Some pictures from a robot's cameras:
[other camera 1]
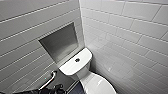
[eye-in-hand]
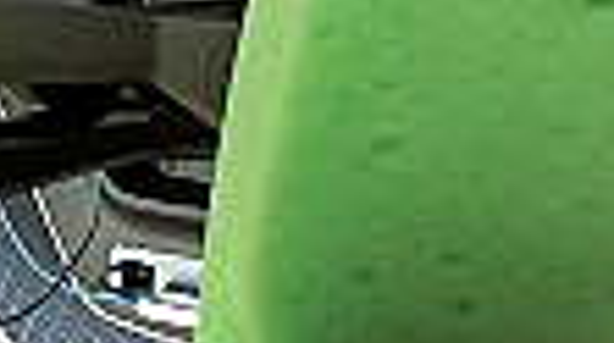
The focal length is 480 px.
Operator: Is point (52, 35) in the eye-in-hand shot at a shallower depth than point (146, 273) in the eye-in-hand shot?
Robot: Yes.
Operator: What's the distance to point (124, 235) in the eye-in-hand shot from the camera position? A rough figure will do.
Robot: 18 inches.
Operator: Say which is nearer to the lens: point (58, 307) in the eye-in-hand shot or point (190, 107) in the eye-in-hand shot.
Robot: Point (190, 107) in the eye-in-hand shot.
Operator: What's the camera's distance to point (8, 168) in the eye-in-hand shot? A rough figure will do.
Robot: 7 inches.
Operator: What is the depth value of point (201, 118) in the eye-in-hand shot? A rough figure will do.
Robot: 11 inches.
